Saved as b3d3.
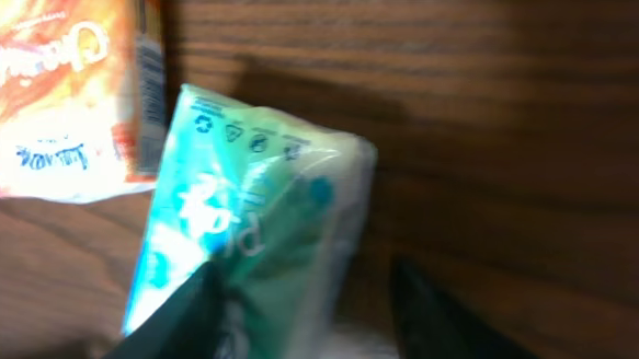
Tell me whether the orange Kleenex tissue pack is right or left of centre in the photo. Left.
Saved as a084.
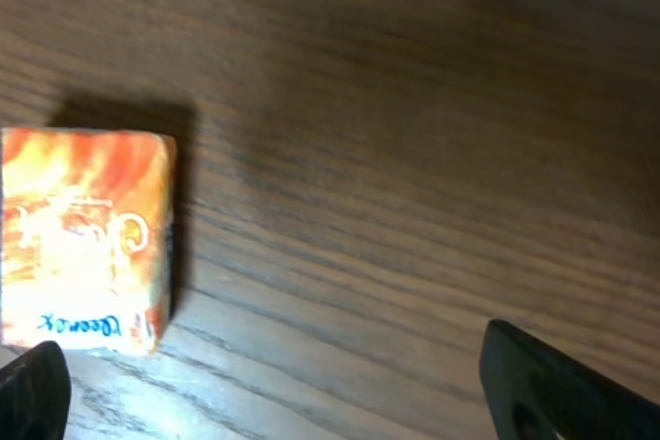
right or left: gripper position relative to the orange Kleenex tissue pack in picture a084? Right.
